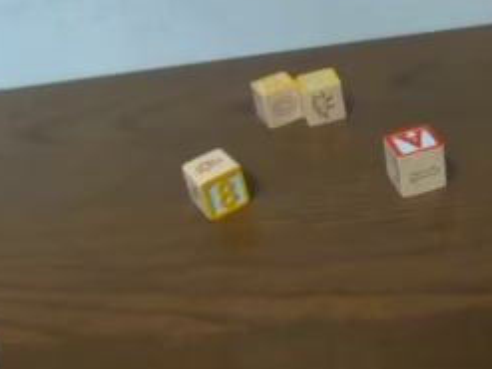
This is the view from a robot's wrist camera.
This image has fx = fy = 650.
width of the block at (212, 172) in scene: 35 mm.
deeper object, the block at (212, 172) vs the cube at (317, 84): The cube.
